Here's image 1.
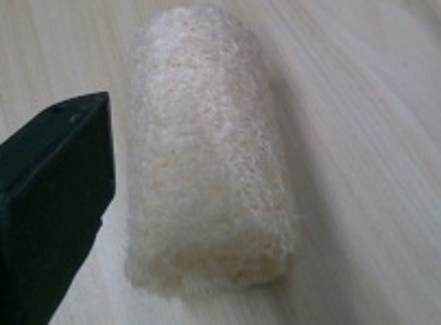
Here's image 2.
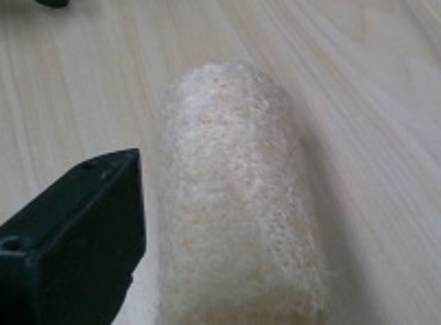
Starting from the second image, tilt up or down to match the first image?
down
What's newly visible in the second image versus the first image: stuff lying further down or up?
up
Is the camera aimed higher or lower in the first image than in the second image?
lower
